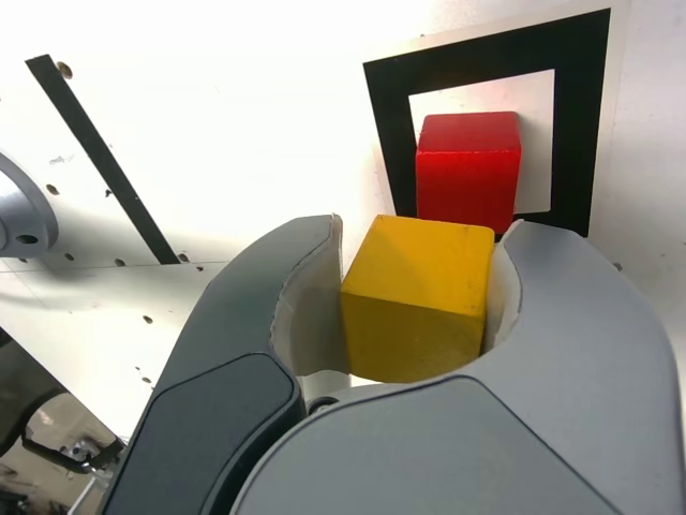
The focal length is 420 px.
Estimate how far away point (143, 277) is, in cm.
33.7
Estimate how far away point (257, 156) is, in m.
0.237
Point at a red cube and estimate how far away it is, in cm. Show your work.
Position in the image: (467, 170)
Edge pixels: (416, 172), (519, 172)
Size in pixels = 519 - 416 = 103 px
Physical size: about 4.0 cm
Distance = focal length * physical size / size in pixels = 420 * 4.0 / 103 = 16.3 cm
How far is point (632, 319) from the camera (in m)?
0.069
